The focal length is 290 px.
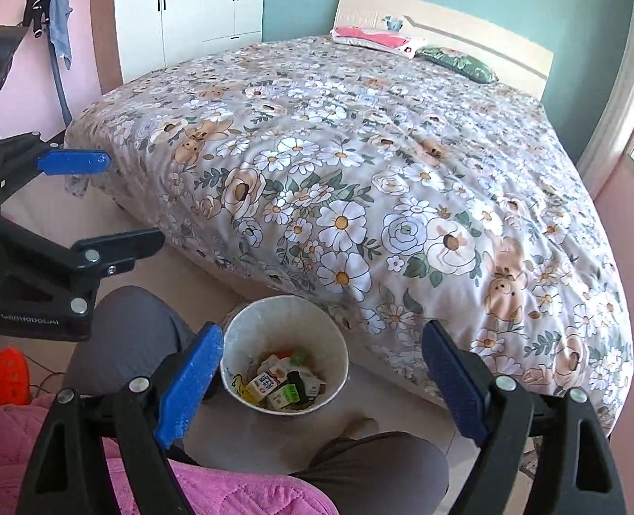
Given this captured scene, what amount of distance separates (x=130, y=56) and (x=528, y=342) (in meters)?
2.549

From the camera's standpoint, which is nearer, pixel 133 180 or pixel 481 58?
pixel 133 180

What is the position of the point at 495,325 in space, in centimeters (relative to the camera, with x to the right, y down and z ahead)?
(23.9, 9.2, 32.4)

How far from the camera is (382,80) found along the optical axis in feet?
3.045

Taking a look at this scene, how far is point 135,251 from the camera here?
122 millimetres

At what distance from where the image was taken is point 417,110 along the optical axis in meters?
0.730

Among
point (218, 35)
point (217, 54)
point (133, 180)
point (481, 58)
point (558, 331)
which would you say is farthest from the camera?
point (218, 35)

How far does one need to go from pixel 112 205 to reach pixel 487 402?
1.488 meters

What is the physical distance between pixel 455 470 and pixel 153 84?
5.415ft

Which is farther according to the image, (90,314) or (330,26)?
(330,26)

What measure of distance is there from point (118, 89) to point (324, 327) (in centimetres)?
120.3

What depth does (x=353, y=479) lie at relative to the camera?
9.67 inches

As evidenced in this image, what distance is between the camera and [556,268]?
1.222 feet

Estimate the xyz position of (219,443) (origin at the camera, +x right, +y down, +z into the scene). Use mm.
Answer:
(-258, 491, 611)

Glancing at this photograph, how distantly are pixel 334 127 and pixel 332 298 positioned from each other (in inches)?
14.92

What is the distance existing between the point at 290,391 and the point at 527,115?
1660 mm

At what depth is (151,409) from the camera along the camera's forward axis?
6.7cm

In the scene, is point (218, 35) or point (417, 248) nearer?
point (417, 248)

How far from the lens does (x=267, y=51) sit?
126.0 centimetres

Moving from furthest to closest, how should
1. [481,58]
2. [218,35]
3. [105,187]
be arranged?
[218,35] → [481,58] → [105,187]

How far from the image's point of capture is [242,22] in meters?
2.024

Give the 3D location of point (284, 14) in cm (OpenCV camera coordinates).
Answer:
(-33.2, -238.7, 206.5)

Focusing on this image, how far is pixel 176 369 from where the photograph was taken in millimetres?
83
